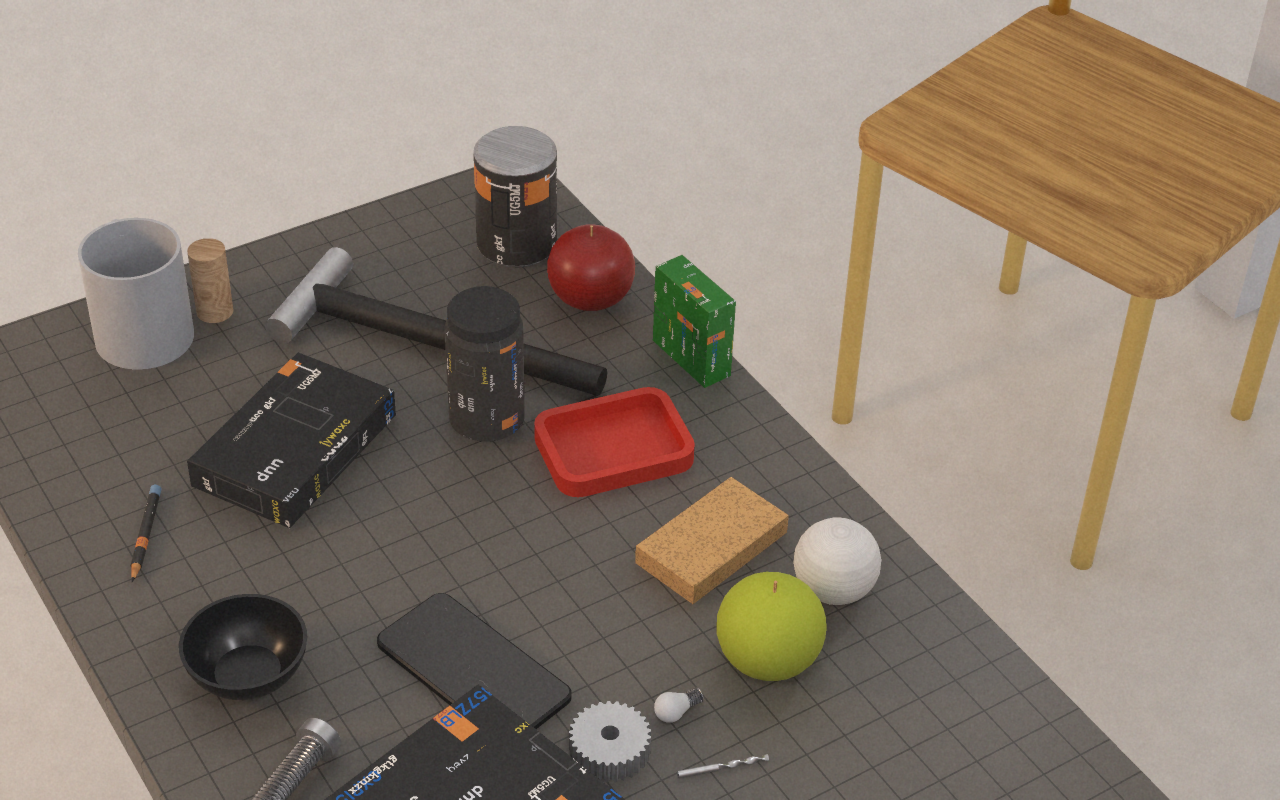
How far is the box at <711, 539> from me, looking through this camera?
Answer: 5.4 ft
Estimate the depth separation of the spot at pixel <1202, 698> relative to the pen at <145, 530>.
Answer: 2.7 ft
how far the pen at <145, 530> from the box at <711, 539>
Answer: 1.5 ft
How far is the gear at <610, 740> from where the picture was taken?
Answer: 5.0 ft
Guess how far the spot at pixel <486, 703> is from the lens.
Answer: 4.9 ft
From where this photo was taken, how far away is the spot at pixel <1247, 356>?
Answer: 9.1 ft
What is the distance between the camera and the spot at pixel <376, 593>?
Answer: 5.4 ft
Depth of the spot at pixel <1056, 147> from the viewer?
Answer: 8.2 ft
